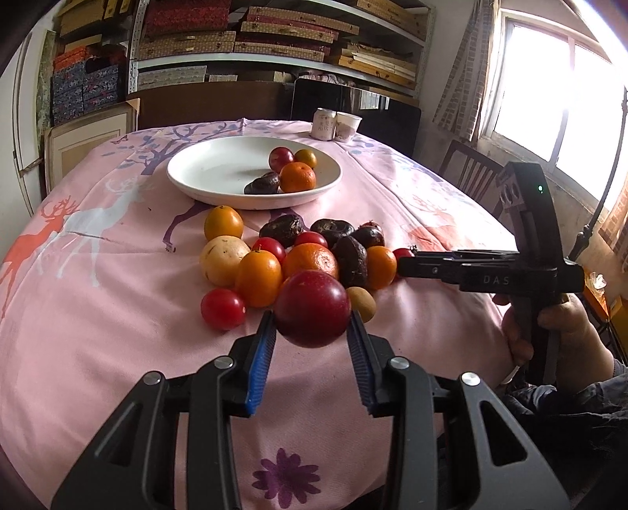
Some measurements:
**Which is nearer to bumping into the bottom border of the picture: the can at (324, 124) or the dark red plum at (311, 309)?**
The dark red plum.

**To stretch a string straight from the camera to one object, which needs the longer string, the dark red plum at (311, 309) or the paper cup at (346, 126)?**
The paper cup.

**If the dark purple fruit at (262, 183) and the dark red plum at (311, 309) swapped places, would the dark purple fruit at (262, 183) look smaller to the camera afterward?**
No.

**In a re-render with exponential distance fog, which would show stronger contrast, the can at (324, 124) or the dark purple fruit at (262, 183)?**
The dark purple fruit.

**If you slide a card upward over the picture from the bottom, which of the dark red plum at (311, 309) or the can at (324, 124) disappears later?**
The can.

